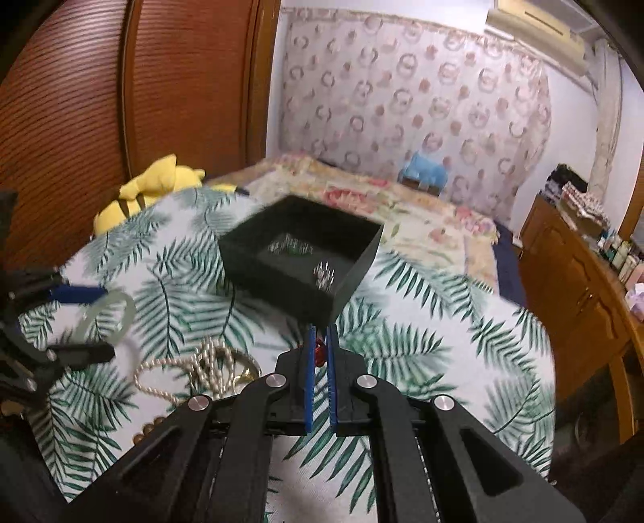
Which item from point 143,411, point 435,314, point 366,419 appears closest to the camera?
point 366,419

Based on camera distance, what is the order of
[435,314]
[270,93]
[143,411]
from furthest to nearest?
1. [270,93]
2. [435,314]
3. [143,411]

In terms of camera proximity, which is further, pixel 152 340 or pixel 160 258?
pixel 160 258

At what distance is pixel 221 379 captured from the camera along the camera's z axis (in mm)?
178

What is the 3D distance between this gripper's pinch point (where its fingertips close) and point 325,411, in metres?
0.082

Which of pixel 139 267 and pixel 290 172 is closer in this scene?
pixel 139 267

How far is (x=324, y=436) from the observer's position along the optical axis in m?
0.154

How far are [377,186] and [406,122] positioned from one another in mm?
871

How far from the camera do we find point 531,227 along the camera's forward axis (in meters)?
1.434

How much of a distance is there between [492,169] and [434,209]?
3.124 feet

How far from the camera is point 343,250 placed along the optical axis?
305 mm

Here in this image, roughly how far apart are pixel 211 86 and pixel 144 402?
126.0 centimetres

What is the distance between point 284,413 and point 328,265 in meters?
0.234

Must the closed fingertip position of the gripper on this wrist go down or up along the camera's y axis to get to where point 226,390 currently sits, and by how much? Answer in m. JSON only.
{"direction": "down", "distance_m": 0.058}

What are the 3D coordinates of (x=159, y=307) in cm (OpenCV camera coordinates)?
(-17.1, 3.9, 22.1)

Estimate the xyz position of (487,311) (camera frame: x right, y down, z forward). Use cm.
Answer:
(20.9, 5.0, 25.8)

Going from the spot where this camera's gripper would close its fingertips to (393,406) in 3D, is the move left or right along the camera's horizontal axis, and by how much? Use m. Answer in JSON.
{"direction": "right", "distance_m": 0.021}

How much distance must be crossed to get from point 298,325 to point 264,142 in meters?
2.401

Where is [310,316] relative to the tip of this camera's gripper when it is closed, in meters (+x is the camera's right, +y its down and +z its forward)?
(-0.010, 0.003, 0.089)

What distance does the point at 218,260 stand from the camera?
0.286 m

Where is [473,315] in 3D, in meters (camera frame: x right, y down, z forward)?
(0.183, 0.052, 0.253)

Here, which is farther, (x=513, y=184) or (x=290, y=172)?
(x=513, y=184)

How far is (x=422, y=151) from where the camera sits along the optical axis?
5.633 ft

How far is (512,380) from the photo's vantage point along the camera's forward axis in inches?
7.31

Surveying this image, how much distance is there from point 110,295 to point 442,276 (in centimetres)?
37.7

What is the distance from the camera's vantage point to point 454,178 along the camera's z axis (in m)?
1.691

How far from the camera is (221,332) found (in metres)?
0.213
